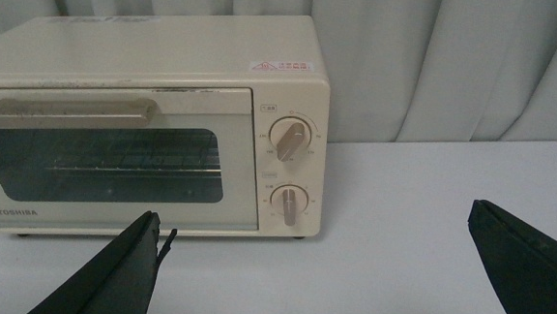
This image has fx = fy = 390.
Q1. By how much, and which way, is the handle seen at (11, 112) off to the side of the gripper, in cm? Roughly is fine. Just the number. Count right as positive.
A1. -21

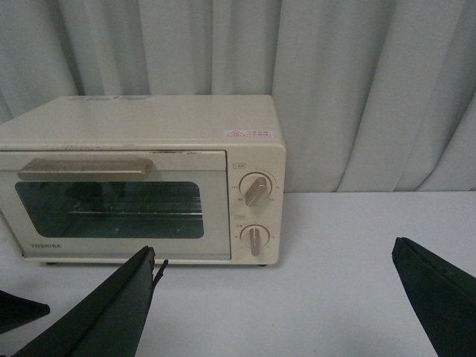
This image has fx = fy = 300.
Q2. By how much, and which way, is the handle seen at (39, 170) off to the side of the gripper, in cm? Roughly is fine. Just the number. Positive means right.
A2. -21

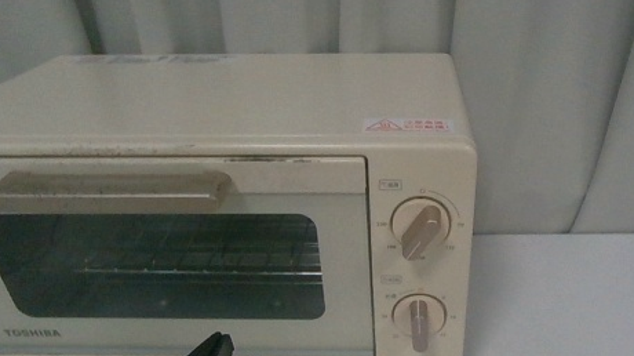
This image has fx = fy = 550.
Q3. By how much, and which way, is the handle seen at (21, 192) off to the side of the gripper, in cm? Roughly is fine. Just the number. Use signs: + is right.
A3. -21

